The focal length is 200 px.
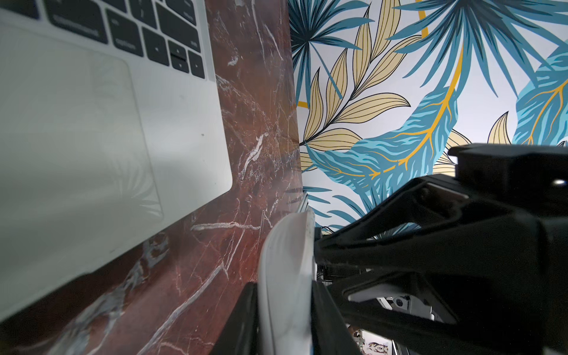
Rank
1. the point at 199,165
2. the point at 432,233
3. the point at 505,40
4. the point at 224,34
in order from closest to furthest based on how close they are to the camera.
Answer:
the point at 432,233
the point at 199,165
the point at 224,34
the point at 505,40

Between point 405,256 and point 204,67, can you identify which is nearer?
point 405,256

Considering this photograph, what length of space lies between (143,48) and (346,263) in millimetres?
156

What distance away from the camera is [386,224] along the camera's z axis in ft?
0.380

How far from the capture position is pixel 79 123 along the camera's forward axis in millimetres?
85

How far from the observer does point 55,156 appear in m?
0.077

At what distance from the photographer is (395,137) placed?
2.054ft

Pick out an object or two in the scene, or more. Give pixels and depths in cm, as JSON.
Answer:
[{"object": "white shell", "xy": [286, 277], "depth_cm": 8.4}]

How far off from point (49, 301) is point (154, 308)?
0.056 meters

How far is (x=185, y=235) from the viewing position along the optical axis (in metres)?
0.151

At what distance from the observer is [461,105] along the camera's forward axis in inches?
22.30

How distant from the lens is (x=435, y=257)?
7.7cm

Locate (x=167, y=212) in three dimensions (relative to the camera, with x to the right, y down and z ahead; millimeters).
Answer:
(-73, 21, 125)

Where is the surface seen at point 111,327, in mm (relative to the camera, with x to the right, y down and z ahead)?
(-87, 71, 100)

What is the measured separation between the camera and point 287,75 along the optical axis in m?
0.509

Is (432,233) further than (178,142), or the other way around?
(178,142)

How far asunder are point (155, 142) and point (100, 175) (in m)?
0.034

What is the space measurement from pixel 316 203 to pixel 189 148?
64.0 centimetres
